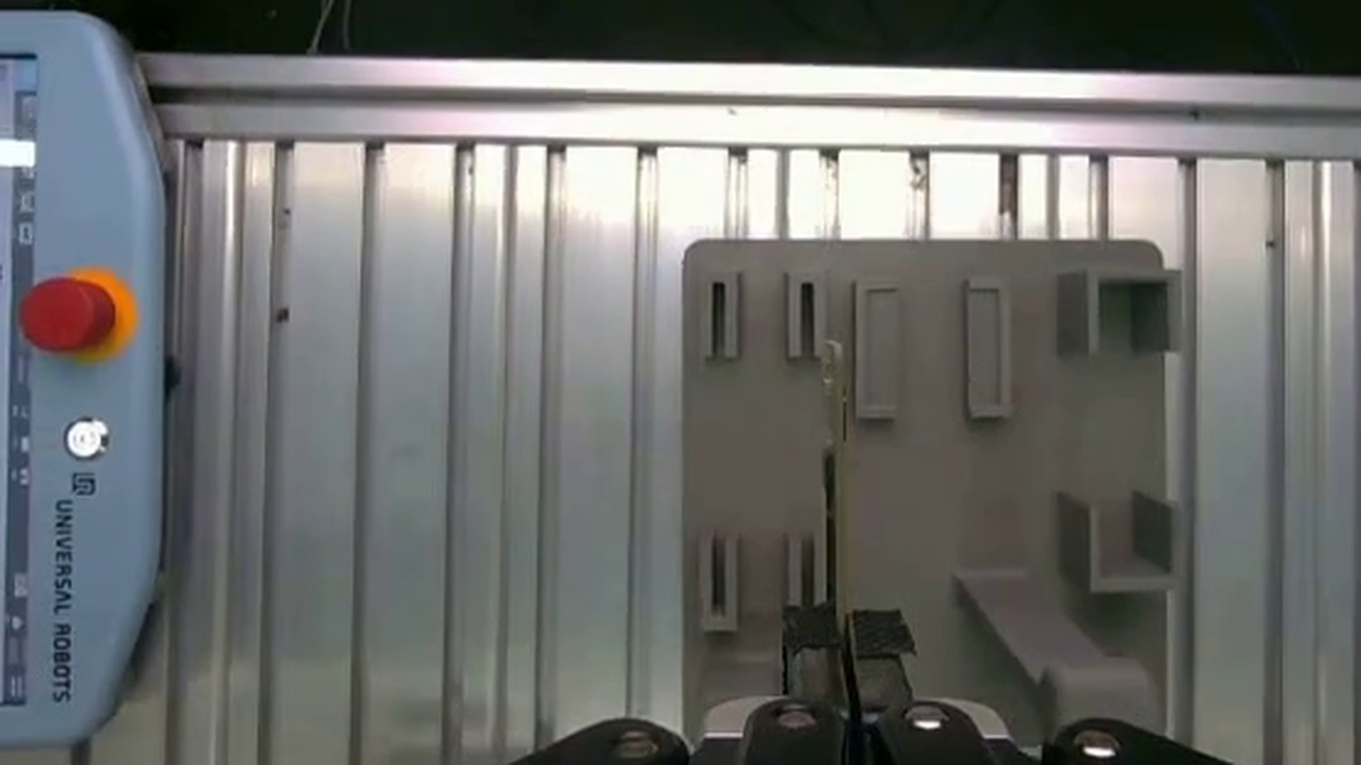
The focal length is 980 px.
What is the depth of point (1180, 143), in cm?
42.9
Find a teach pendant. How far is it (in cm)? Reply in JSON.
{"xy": [69, 410], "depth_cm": 38.5}
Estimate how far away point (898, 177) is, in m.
0.43
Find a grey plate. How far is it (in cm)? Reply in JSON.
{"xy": [918, 486], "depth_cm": 41.5}
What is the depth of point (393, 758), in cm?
41.6
